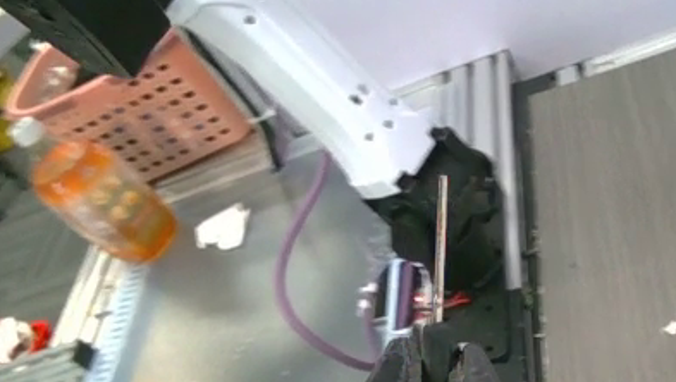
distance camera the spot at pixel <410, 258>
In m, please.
Around 0.594 m.

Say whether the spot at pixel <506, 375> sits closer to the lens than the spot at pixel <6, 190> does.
Yes.

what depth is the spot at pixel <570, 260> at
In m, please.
Around 0.605 m.

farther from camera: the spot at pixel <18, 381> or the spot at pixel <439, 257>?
The spot at pixel <18, 381>.

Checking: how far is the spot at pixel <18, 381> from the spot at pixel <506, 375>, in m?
Around 0.589 m.

